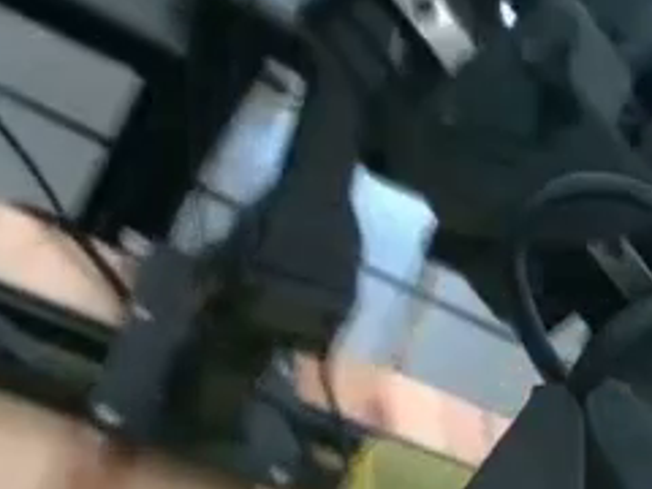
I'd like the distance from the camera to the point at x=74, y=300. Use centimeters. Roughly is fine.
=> About 63 cm.
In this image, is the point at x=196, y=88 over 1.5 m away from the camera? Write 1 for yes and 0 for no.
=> 0
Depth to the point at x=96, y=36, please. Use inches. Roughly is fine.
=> 37 in from the camera.
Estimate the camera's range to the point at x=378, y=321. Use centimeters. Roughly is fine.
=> 268 cm, roughly.
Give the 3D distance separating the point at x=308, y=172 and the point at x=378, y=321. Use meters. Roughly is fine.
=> Looks like 2.21 m.
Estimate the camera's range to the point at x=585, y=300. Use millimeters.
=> Depth: 233 mm.
